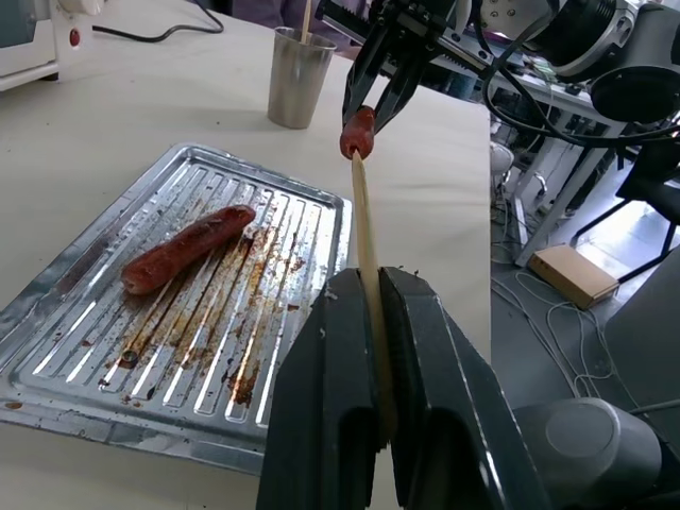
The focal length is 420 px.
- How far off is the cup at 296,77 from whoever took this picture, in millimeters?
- 416 mm
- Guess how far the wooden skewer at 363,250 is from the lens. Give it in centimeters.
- 10.4 cm
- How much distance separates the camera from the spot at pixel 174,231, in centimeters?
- 25.2 cm
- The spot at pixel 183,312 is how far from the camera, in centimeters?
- 20.2 cm
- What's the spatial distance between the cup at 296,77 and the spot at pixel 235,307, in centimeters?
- 28.8 cm
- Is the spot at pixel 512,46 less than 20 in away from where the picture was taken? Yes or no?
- yes
